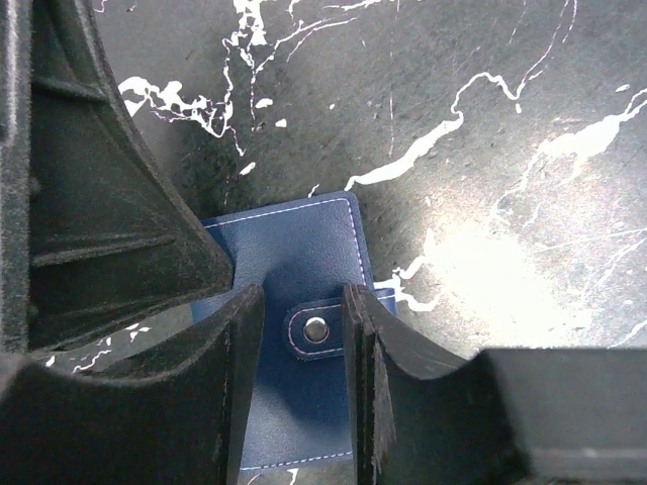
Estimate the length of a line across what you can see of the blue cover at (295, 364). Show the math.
True size ≈ 10.2 cm
Edges: (265, 207), (315, 462)
Size in the image = √((315 − 265)² + (462 − 207)²) = 260 px
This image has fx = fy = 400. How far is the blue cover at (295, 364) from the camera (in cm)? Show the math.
Depth = focal length × true size / size in the image = 400 × 10.2 / 260 = 15.7 cm
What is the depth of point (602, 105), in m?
0.147
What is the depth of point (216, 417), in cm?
8.0
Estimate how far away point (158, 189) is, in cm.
12.1
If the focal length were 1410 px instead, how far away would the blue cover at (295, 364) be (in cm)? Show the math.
Depth = focal length × true size / size in the image = 1410 × 10.2 / 260 = 55.3 cm
